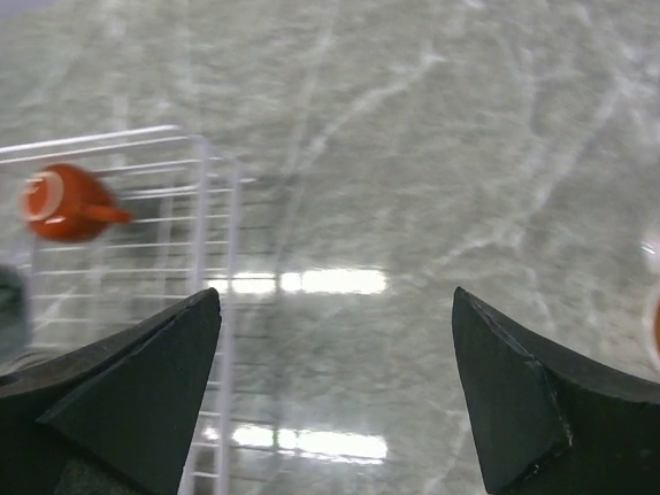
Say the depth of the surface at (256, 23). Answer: approx. 52.6 centimeters
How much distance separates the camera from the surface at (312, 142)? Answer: approx. 47.4 centimeters
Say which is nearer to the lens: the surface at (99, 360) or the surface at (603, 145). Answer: the surface at (99, 360)
